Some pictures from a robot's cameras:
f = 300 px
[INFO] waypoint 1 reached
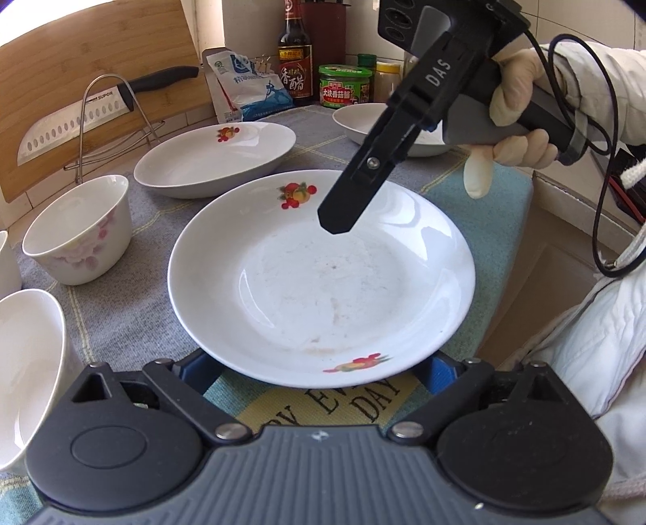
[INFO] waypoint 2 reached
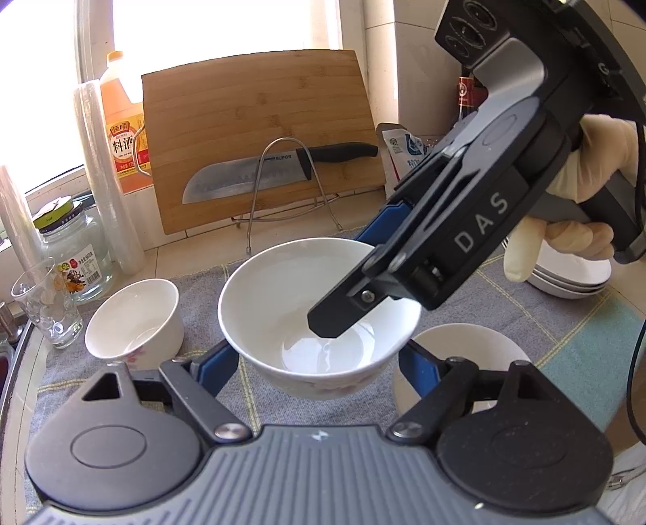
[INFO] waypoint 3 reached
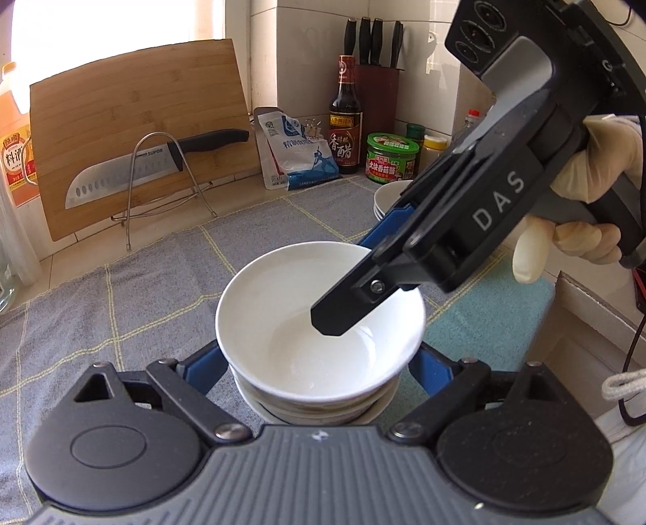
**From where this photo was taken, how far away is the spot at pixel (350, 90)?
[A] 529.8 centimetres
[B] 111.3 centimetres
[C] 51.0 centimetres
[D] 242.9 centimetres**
[C]

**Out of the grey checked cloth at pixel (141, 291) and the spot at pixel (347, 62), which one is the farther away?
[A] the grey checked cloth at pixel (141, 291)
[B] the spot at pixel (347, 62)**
[B]

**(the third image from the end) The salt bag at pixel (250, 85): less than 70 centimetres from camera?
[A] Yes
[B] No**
[A]

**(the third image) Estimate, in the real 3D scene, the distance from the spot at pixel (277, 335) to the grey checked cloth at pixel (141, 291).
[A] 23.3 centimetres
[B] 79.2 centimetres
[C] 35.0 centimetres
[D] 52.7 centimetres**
[A]

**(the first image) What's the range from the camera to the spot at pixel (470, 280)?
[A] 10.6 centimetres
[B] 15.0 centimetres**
[B]

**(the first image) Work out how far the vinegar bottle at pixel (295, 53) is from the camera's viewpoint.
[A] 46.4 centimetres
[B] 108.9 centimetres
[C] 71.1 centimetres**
[A]

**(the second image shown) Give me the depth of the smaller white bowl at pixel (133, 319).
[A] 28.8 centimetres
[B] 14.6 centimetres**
[A]

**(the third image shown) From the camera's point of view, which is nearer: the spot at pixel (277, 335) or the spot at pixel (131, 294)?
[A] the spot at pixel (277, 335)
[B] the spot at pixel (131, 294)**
[A]

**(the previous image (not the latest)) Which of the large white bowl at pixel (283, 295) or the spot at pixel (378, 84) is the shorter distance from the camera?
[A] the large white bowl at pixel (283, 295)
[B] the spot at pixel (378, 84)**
[A]

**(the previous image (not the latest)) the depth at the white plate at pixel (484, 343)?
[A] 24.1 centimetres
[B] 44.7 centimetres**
[A]

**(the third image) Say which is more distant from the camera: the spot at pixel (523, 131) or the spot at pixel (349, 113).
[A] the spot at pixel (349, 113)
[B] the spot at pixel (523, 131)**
[A]

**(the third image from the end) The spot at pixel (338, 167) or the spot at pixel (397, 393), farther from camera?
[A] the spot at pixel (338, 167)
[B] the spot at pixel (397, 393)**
[A]

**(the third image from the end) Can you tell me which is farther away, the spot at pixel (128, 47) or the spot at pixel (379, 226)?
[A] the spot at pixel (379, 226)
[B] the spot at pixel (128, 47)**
[B]

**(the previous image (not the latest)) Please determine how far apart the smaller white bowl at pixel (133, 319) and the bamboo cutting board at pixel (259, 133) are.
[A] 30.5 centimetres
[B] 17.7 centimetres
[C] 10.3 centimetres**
[A]

